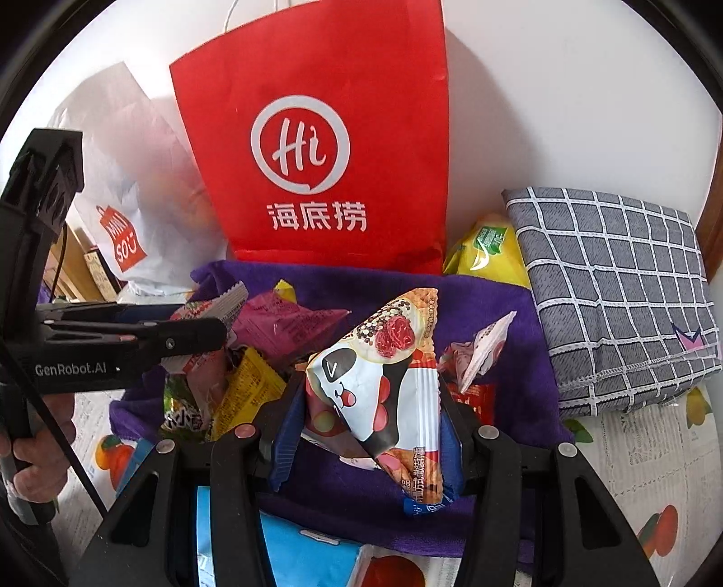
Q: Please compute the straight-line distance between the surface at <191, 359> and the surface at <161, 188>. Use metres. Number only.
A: 0.220
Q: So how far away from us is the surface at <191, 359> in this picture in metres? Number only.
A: 0.128
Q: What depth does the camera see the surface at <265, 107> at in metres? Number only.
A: 0.159
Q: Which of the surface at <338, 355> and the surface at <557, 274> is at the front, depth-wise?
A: surface at <338, 355>
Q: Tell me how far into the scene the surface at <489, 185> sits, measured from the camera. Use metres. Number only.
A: 0.271
